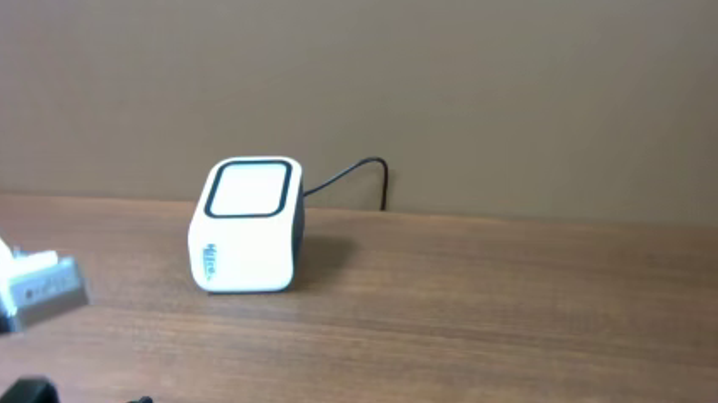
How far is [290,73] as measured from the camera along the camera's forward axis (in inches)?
24.23

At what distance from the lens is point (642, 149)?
0.551 meters

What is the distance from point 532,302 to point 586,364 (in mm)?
86

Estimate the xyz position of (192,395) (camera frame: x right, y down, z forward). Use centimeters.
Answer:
(-11.1, 13.1, 37.8)

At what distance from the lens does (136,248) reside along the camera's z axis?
59.7cm

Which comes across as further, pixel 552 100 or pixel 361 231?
pixel 361 231

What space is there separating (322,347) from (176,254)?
8.98 inches

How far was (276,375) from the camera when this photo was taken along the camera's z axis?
392mm

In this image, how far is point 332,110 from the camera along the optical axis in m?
0.621

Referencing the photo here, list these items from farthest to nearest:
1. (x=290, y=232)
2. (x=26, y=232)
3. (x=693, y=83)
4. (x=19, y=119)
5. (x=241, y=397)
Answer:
(x=19, y=119) → (x=26, y=232) → (x=693, y=83) → (x=290, y=232) → (x=241, y=397)

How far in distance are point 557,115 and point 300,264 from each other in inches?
12.01

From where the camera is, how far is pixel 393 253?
0.551 metres

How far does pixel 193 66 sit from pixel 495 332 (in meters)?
0.442

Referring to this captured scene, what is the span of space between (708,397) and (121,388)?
400 millimetres

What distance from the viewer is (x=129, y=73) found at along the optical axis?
2.179 feet

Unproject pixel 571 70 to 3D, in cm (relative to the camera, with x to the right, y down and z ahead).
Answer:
(21.5, -13.3, 54.0)

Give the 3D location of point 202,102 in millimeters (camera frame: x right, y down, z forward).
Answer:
(-175, -112, 656)

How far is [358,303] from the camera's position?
0.469 metres

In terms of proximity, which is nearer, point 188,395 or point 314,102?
point 188,395

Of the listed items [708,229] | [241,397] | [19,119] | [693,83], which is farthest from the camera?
[19,119]

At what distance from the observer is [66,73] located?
2.244 feet

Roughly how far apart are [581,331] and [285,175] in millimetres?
301

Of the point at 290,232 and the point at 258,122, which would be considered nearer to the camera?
the point at 290,232
